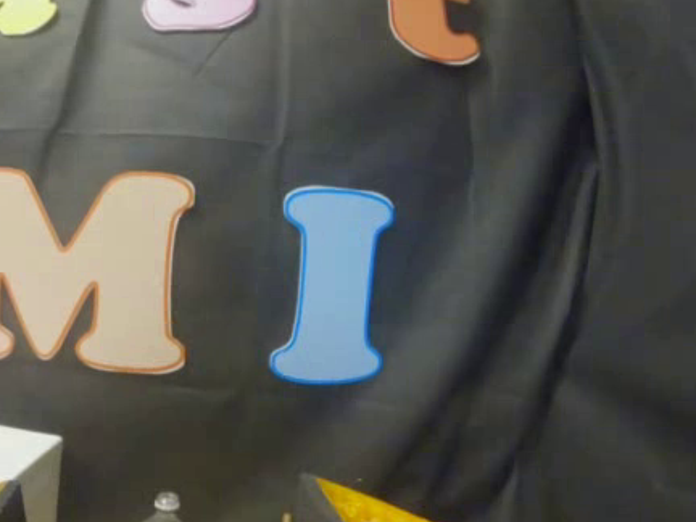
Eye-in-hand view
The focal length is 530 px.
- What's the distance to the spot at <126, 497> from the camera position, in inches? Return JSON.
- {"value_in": 24.6}
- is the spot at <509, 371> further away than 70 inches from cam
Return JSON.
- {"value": false}
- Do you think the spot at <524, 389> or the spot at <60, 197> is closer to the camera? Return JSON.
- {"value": "spot at <60, 197>"}
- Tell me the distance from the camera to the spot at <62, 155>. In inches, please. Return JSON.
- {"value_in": 25.3}
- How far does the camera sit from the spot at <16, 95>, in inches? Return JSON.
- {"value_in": 25.0}
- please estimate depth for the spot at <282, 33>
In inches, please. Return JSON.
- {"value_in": 29.4}
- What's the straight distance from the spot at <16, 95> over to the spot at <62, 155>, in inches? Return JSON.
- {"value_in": 5.9}
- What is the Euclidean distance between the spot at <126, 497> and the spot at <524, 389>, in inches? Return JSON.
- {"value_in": 25.2}
